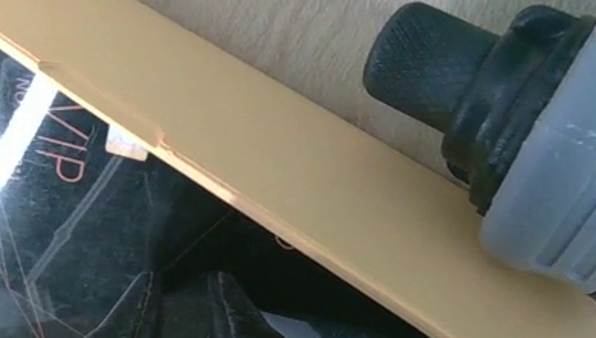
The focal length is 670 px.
the spot at <278, 300> or the spot at <106, 112> nearer camera - The spot at <106, 112>.
the spot at <329, 312> or the spot at <249, 329> nearer camera - The spot at <249, 329>.
the spot at <242, 35> or the spot at <408, 237> nearer camera - The spot at <408, 237>.
